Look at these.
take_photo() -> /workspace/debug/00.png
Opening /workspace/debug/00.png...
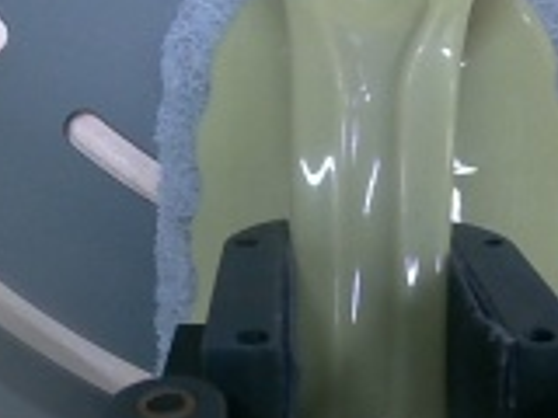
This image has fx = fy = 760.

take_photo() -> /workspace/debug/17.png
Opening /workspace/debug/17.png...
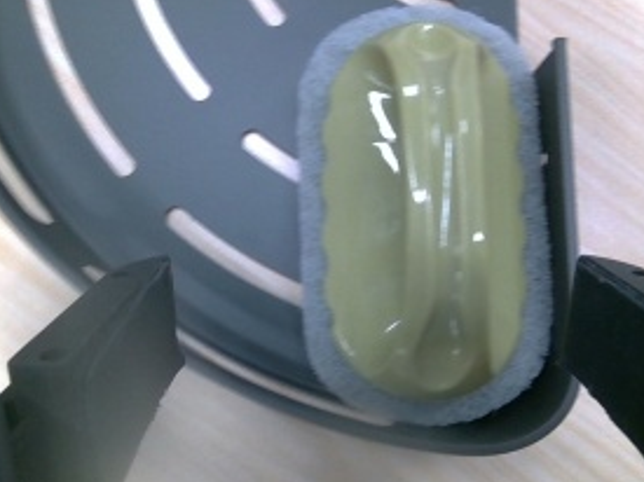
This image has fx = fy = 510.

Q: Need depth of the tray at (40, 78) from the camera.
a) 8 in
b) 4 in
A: a) 8 in
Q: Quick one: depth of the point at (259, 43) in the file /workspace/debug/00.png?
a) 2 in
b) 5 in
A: b) 5 in
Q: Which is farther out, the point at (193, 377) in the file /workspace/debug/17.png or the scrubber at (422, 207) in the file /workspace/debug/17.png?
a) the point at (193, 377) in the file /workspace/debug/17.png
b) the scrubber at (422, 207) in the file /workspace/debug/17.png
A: a) the point at (193, 377) in the file /workspace/debug/17.png
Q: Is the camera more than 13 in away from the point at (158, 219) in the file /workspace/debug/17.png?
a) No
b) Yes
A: a) No
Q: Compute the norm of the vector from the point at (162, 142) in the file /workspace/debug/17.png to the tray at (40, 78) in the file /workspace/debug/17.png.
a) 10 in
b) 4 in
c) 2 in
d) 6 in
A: c) 2 in
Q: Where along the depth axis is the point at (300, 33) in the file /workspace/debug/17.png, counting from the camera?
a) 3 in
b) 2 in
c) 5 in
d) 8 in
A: d) 8 in
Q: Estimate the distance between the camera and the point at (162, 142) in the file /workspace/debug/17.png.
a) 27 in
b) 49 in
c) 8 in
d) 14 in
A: c) 8 in
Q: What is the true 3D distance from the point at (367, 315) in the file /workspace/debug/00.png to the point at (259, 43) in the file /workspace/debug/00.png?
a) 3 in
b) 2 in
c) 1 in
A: b) 2 in
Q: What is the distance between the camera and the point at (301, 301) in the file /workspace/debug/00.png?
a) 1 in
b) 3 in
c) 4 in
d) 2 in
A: c) 4 in
